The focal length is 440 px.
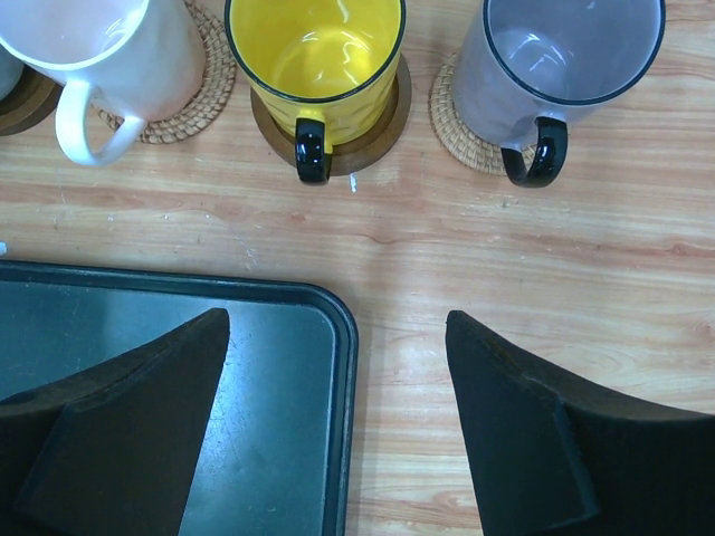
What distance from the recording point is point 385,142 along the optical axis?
0.295 meters

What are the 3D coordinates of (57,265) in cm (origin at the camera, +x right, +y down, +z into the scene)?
(-19.1, 0.0, 27.7)

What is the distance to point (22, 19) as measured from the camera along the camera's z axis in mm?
230

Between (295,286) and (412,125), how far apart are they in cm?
13.8

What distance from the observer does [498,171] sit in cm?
29.4

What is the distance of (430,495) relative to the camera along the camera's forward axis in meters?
0.294

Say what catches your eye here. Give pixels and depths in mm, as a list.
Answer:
- woven coaster (212, 78): 299 mm
- dark coaster (380, 123): 288 mm

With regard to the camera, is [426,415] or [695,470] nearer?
[695,470]

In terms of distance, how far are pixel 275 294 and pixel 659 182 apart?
0.275 metres

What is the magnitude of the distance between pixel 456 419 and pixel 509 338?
0.066 m

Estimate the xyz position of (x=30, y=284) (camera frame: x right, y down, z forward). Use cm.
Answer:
(-22.6, 1.3, 30.0)

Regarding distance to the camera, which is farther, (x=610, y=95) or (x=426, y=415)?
(x=426, y=415)

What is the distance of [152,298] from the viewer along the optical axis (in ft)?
0.982

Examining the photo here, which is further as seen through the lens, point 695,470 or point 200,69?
point 200,69

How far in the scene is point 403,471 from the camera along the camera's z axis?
295 millimetres

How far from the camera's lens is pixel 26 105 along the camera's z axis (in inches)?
11.60

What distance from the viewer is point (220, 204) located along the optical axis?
0.992 feet

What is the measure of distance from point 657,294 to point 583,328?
0.186ft
